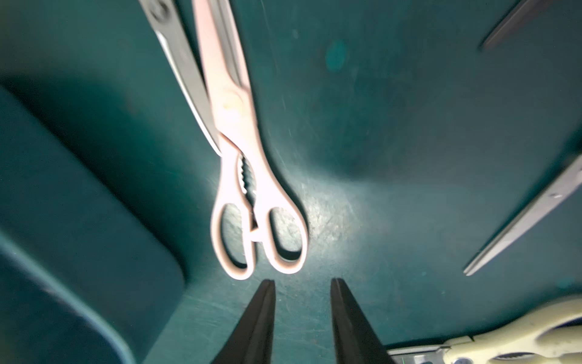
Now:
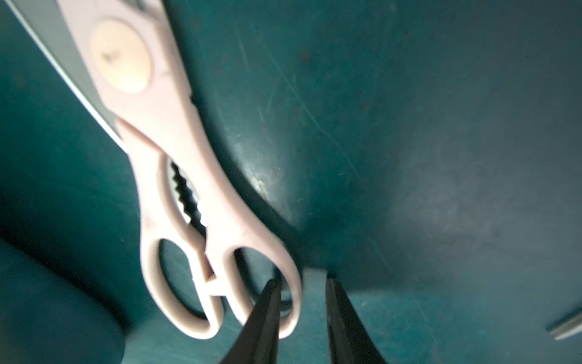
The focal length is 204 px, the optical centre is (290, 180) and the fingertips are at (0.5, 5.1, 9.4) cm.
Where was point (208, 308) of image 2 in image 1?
[248, 253]
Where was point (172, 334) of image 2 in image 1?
[216, 284]
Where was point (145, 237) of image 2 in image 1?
[217, 202]
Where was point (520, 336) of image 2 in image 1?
[448, 276]
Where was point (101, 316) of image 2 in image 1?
[173, 265]
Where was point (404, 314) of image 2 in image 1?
[373, 260]
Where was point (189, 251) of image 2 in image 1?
[243, 210]
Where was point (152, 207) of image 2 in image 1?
[226, 183]
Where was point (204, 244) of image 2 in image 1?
[252, 207]
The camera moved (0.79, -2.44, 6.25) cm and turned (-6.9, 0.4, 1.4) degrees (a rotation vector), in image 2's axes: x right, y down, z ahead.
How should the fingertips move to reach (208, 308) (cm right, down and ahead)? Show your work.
Match in image 1: (248, 253)
Lens distortion: small
Without the rotation = (248, 253) rotated by (6.9, -0.4, -1.4) degrees = (249, 227)
Disparity in y = 227 − 308 = -81 px
Pixels from centre = 227 − 180 = 47 px
Depth = (focal length × move down − pixels from centre × move ahead) ÷ disparity = (204 × (-2.44) − 47 × 6.25) ÷ (-81) = (-497.76 − 293.75) ÷ (-81) = -791.51 ÷ (-81) = 9.8 cm
Right of the camera ≈ -4.0 cm
Down from the camera ≈ 5.7 cm
Offset = (right, down, depth) − fingertips = (-4.0, 5.7, 9.8) − (0.5, 5.1, 9.4) = (-4.5, 0.6, 0.4) cm
If I closed now, would that point be between the fingertips? maybe
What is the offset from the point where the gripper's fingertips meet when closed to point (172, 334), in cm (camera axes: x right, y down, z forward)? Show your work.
Match in image 1: (216, 284)
Lens distortion: small
Without the rotation = (216, 284) rotated by (6.9, -0.4, -1.4) degrees = (220, 257)
Disparity in y = 257 − 334 = -77 px
Pixels from centre = 257 − 180 = 77 px
Depth = (focal length × move down − pixels from centre × move ahead) ÷ disparity = (204 × (-2.44) − 77 × 6.25) ÷ (-77) = (-497.76 − 481.25) ÷ (-77) = -979.01 ÷ (-77) = 12.7 cm
Right of the camera ≈ -7.4 cm
Down from the camera ≈ 9.0 cm
Offset = (right, down, depth) − fingertips = (-7.4, 9.0, 12.7) − (0.5, 5.1, 9.4) = (-7.9, 3.9, 3.3) cm
If I closed now, would that point be between the fingertips? no
